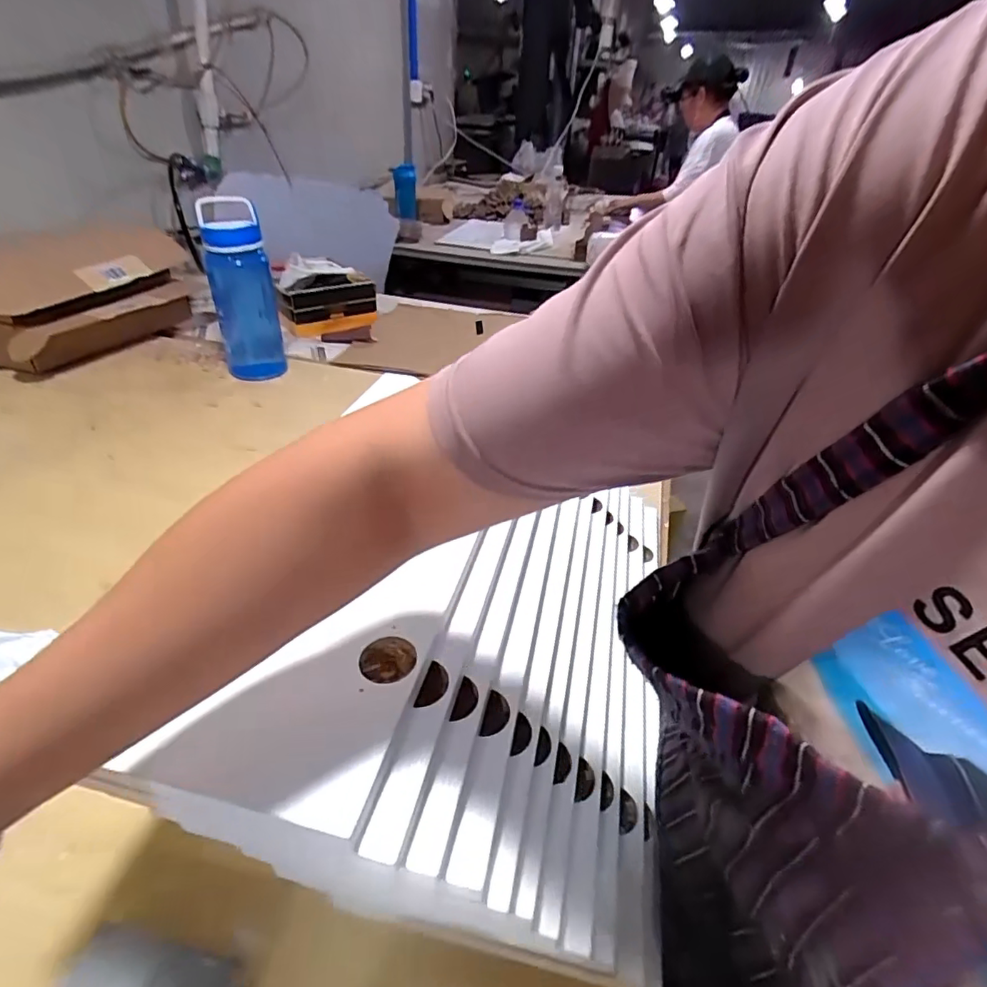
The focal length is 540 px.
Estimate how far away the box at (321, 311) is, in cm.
130.4
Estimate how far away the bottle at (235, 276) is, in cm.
101.4
